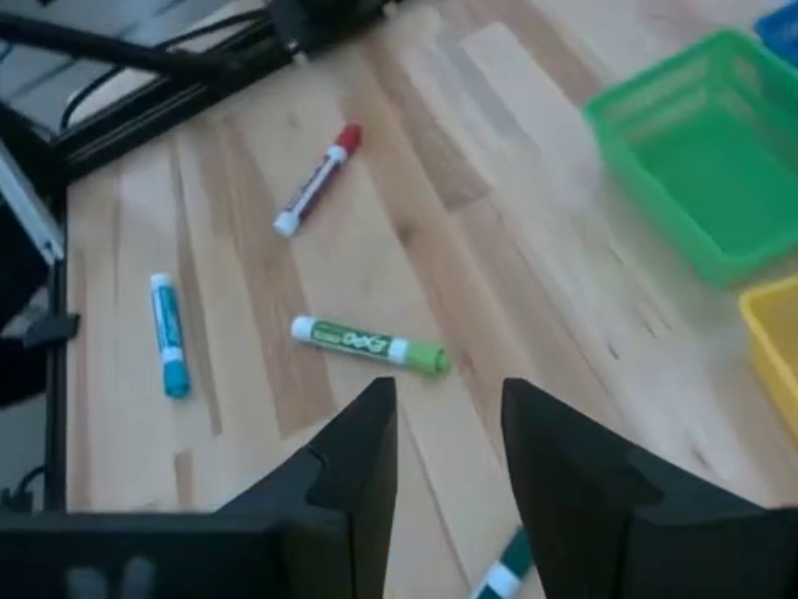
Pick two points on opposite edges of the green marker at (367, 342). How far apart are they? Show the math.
Real size ≈ 12.1 cm
Edge pixels: (293, 323), (450, 364)
Size in pixels = √((450 − 293)² + (364 − 323)²) = 162 px
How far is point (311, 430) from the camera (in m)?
0.38
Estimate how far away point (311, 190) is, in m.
0.47
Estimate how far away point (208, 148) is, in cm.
56.3
